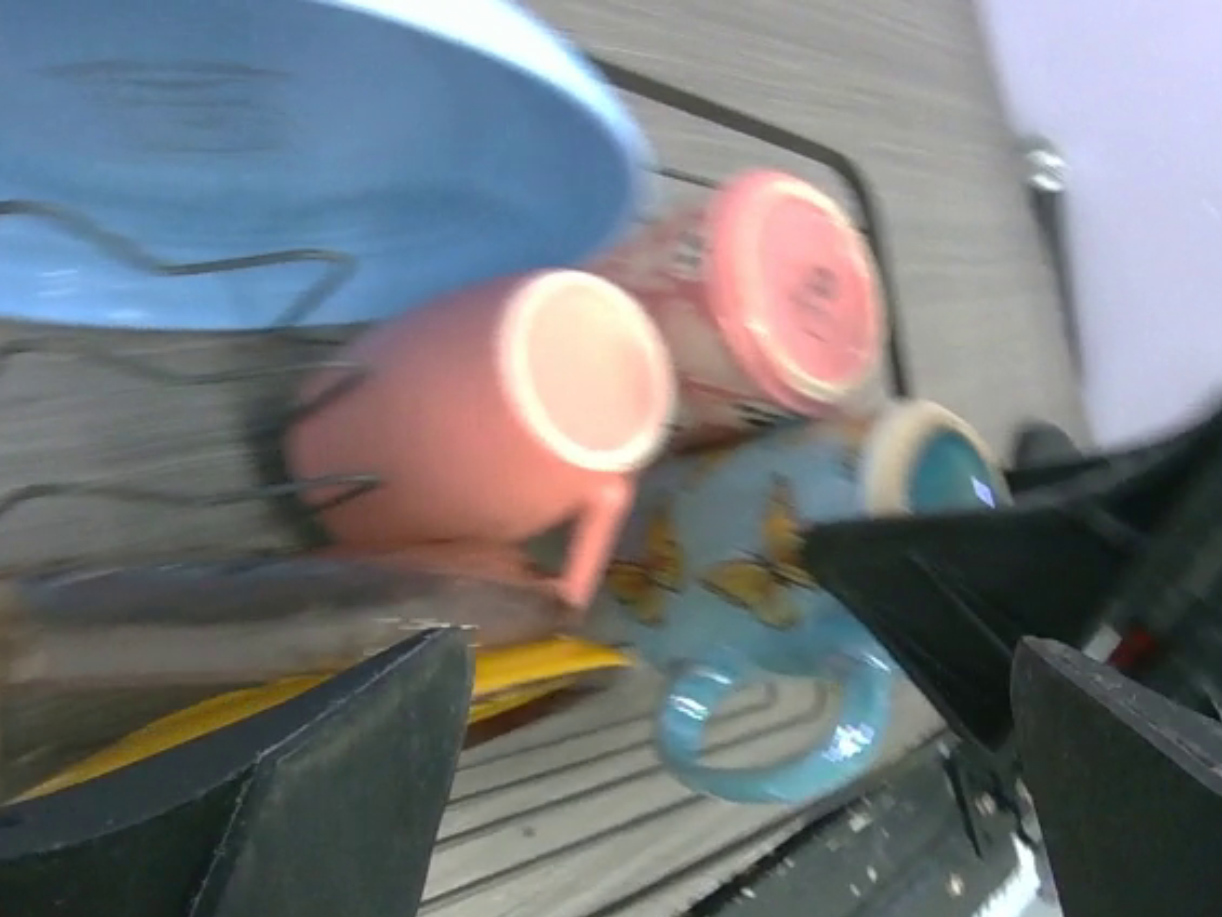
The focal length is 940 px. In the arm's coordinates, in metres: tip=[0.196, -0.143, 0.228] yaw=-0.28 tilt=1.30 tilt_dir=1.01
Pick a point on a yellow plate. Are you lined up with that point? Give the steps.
Yellow plate: at (520, 671)
Going straight down, the gripper lands at: (251, 725)
Error right in the picture: about 0.012 m
Error up in the picture: about 0.004 m
Picture right, in the arm's axes = (cos(yaw), sin(yaw)) = (cos(-0.28), sin(-0.28)) = (0.961, -0.276)
Picture up, in the arm's axes = (-sin(yaw), cos(yaw)) = (0.276, 0.961)
Move = error right * picture right + error up * picture up = 0.012 * (0.961, -0.276) + 0.004 * (0.276, 0.961) = (0.013, 0.001) m
Target = tip + move = (0.196, -0.143) + (0.013, 0.001) = (0.209, -0.142) m
Length of the move = sqrt(0.013^2 + 0.001^2) = 0.013 m
Lined up (within 0.02 m)? 0.013 < 0.02, so yes
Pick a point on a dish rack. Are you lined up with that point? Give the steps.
Dish rack: at (100, 433)
Going straight down, the gripper lands at: (251, 725)
Error right in the picture: about -0.056 m
Error up in the picture: about 0.081 m
Picture right, in the arm's axes = (cos(yaw), sin(yaw)) = (cos(-0.28), sin(-0.28)) = (0.961, -0.276)
Picture up, in the arm's axes = (-sin(yaw), cos(yaw)) = (0.276, 0.961)
Move = error right * picture right + error up * picture up = -0.056 * (0.961, -0.276) + 0.081 * (0.276, 0.961) = (-0.031, 0.093) m
Target = tip + move = (0.196, -0.143) + (-0.031, 0.093) = (0.165, -0.050) m
Length of the move = sqrt((-0.031)^2 + 0.093^2) = 0.098 m
Lined up (within 0.02 m)? 0.098 >= 0.02, so no
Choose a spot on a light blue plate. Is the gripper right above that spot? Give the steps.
Light blue plate: at (392, 130)
Going straight down, the gripper lands at: (251, 725)
Error right in the picture: about -0.028 m (measured in the arm's xy plane; from this camera angle, the point appears right of the landing spot)
Error up in the picture: about 0.140 m
Picture right, in the arm's axes = (cos(yaw), sin(yaw)) = (cos(-0.28), sin(-0.28)) = (0.961, -0.276)
Picture up, in the arm's axes = (-sin(yaw), cos(yaw)) = (0.276, 0.961)
Move = error right * picture right + error up * picture up = -0.028 * (0.961, -0.276) + 0.140 * (0.276, 0.961) = (0.012, 0.142) m
Target = tip + move = (0.196, -0.143) + (0.012, 0.142) = (0.208, -0.001) m
Length of the move = sqrt(0.012^2 + 0.142^2) = 0.143 m
Lined up (within 0.02 m)? 0.143 >= 0.02, so no
